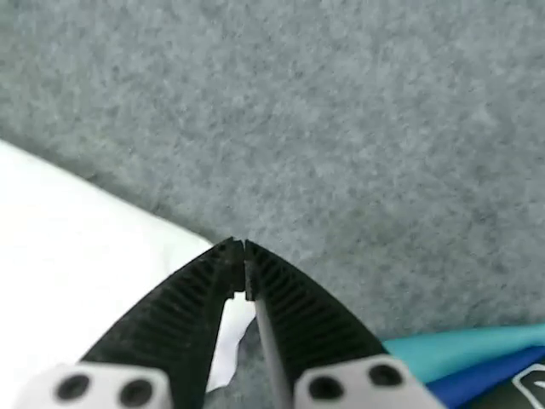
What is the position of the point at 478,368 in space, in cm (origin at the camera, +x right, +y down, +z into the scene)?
(11.3, 9.1, 20.8)

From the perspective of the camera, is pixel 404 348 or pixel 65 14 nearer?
pixel 65 14

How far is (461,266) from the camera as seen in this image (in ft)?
0.744

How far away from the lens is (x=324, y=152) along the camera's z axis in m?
0.206

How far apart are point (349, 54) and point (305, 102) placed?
34 mm

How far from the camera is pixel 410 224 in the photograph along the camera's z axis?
21.9 centimetres

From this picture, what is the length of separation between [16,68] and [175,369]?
0.559ft

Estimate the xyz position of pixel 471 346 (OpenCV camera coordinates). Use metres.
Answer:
(0.113, 0.081, 0.215)

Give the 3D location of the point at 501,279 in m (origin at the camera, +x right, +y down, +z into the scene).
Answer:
(0.139, 0.048, 0.232)

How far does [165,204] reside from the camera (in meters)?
0.197

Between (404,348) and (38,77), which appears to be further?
(404,348)

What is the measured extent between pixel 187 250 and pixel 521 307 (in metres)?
0.203

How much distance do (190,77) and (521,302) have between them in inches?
9.14

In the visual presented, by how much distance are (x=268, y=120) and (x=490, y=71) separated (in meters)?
0.127

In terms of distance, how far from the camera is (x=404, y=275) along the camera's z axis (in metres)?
0.223

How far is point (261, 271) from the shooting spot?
0.387 feet

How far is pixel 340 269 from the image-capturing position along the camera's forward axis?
0.216 metres

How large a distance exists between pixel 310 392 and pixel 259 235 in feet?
0.442

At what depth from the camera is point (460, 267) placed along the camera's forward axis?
0.227m

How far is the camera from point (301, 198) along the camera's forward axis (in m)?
0.207

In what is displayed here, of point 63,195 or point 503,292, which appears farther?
point 503,292
